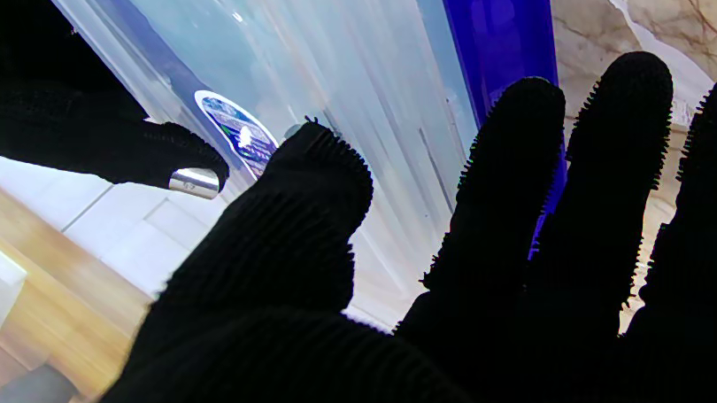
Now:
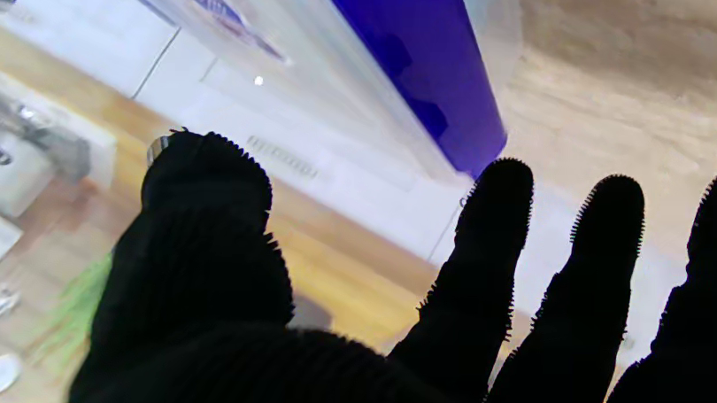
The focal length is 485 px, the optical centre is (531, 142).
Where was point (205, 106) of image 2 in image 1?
[137, 246]
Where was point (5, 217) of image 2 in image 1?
out of view
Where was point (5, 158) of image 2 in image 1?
out of view
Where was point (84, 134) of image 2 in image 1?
out of view
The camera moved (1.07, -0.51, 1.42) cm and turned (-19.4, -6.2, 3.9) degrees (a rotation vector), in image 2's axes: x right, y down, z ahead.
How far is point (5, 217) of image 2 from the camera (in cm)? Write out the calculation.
Same point in image 1: out of view, so can't triangulate
Depth by eye ≈ 44.6 cm
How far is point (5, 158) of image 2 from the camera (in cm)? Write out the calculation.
Same point in image 1: out of view, so can't triangulate
Depth by eye ≈ 46.6 cm
